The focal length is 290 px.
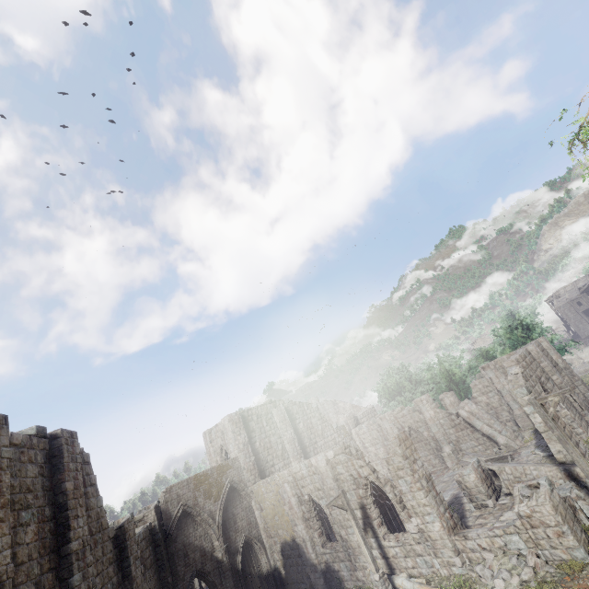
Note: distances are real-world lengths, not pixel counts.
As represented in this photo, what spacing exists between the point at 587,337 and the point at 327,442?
210 feet

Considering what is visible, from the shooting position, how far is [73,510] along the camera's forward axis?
11.1 m

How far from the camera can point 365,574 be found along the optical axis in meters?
16.1

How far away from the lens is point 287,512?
20719mm

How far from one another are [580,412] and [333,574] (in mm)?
19617

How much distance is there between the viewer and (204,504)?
21.4m

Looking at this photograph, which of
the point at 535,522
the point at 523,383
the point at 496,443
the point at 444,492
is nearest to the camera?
the point at 535,522

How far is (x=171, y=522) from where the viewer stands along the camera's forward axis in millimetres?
19422

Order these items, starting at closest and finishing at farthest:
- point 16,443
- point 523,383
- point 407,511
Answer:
1. point 16,443
2. point 407,511
3. point 523,383

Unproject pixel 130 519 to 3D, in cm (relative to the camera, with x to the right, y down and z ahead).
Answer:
(-858, 1175, 1538)

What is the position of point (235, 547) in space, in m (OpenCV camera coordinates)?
(-4.28, 18.23, 21.25)

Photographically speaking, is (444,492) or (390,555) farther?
(444,492)

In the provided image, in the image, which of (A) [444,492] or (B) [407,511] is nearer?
(B) [407,511]

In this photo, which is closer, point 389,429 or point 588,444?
point 588,444

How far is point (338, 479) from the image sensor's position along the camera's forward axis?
17.8m

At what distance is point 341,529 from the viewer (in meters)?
17.2

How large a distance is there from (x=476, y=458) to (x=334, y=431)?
17343mm

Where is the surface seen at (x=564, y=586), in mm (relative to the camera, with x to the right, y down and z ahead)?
(8685, 9395, 9469)

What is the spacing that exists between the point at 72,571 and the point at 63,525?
57.1 inches

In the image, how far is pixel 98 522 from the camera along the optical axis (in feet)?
43.2

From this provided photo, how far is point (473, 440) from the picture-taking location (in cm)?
2527

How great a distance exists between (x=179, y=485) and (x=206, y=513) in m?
2.77

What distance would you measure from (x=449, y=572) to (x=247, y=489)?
1566 cm
